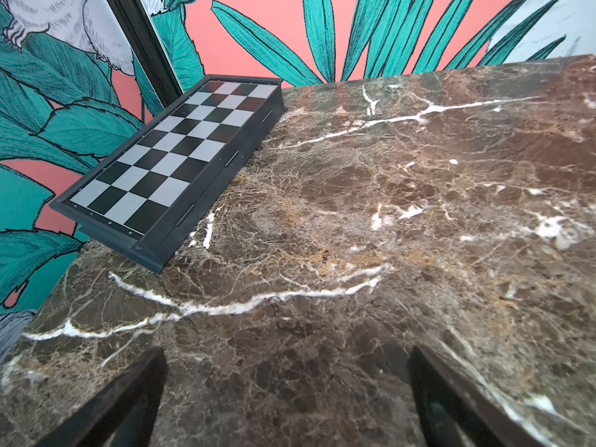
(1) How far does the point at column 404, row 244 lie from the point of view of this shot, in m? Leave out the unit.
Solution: 0.193
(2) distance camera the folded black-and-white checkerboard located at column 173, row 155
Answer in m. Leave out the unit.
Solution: 0.239
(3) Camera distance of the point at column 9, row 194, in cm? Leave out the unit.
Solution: 21.9
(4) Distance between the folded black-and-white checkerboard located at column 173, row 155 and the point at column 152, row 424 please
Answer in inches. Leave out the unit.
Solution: 8.3
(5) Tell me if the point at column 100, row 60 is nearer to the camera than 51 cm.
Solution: Yes
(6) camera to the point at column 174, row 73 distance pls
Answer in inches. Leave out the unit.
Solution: 15.7
